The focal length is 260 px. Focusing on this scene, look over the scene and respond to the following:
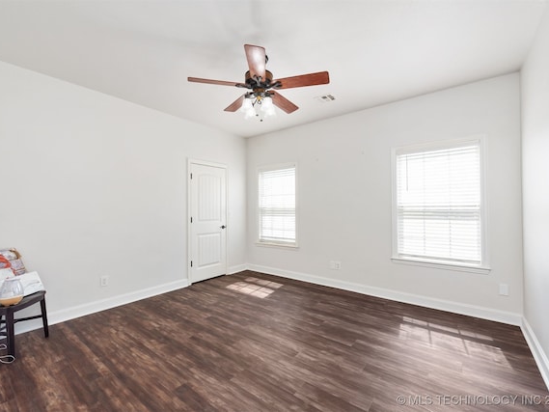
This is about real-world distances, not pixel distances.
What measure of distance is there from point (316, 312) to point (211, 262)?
2229 millimetres

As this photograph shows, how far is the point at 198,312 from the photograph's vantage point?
3223 mm

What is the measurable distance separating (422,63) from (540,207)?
1696 millimetres

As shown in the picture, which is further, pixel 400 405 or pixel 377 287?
pixel 377 287

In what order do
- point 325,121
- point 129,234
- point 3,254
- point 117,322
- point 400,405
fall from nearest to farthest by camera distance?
point 400,405 → point 3,254 → point 117,322 → point 129,234 → point 325,121

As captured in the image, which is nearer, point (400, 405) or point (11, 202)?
point (400, 405)

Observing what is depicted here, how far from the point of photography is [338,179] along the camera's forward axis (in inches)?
166

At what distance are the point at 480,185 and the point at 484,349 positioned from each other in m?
1.75

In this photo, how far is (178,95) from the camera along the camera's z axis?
335 cm

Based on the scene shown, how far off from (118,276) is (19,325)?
1025 millimetres

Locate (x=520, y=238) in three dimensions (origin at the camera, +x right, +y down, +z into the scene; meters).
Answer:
(2.65, 0.35, 2.93)

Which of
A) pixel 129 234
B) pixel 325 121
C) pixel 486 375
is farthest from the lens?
pixel 325 121

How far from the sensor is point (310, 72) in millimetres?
2850

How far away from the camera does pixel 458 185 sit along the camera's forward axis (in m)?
3.26

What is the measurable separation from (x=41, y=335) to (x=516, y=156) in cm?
536

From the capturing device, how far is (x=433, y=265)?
134 inches

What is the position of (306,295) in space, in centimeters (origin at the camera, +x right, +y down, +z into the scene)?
(46, 131, 384)

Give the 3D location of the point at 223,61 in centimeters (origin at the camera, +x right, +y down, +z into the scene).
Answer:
(-51, -144, 258)

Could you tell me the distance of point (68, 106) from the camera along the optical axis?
299 centimetres

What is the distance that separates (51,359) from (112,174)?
213cm

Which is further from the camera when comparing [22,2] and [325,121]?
[325,121]

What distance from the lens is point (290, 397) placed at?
1.79 metres

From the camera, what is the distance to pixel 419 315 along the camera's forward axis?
3155mm
